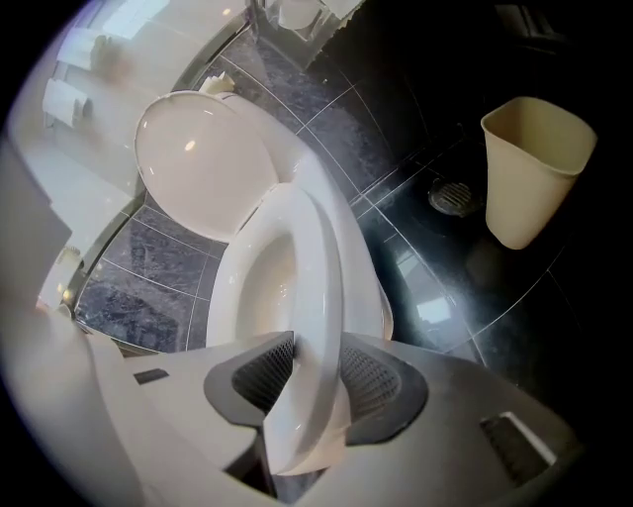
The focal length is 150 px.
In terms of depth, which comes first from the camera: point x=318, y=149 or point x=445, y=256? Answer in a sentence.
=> That would be point x=445, y=256.
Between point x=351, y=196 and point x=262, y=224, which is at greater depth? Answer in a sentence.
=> It would be point x=351, y=196.
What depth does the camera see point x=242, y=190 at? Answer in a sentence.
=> That's 12.8 inches.
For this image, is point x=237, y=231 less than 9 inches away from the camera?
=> no
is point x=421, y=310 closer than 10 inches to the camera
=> no
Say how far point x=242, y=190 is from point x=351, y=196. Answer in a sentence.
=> My estimate is 20.8 inches.
